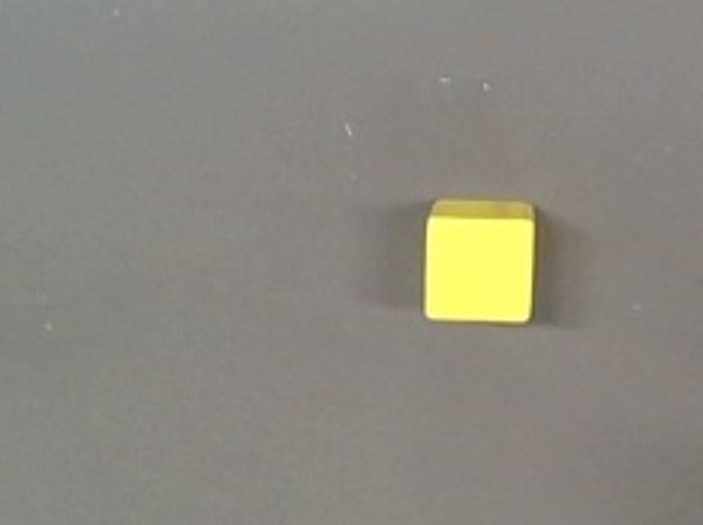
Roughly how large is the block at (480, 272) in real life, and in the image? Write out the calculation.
Real span ≈ 5.8 cm
Edges: (480, 199), (480, 322)
Apparent span = 322 − 199 = 123 px
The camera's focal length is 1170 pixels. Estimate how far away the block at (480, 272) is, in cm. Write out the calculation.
Distance from the camera = focal length × real span / apparent span = 1170 × 5.8 / 123 = 55.2 cm
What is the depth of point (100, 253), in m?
0.60
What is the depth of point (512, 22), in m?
0.57
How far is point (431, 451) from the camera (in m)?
0.62
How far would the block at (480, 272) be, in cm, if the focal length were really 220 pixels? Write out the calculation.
Distance from the camera = focal length × real span / apparent span = 220 × 5.8 / 123 = 10.4 cm
